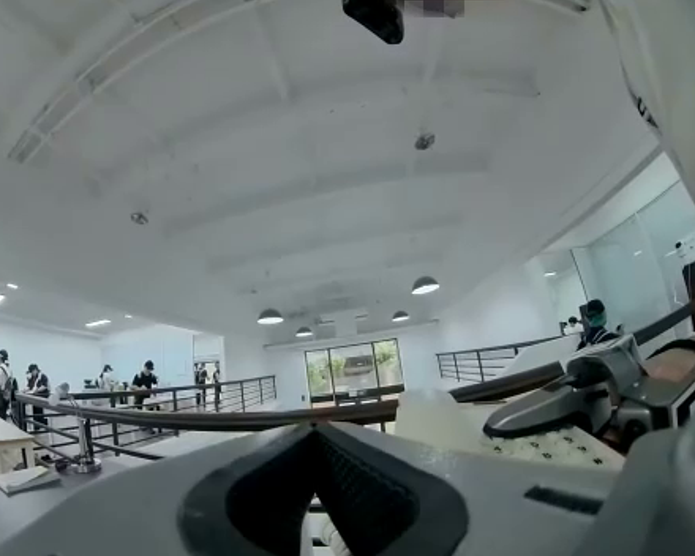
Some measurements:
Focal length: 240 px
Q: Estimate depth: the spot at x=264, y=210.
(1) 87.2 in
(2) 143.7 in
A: (2)
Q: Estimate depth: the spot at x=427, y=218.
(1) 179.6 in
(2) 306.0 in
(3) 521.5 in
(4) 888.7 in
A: (1)
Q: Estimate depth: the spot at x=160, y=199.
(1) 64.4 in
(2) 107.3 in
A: (2)
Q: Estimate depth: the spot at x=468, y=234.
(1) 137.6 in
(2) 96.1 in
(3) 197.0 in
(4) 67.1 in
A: (3)
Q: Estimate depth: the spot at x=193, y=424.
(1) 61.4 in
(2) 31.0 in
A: (2)
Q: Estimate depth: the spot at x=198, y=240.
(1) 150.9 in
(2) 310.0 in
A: (1)
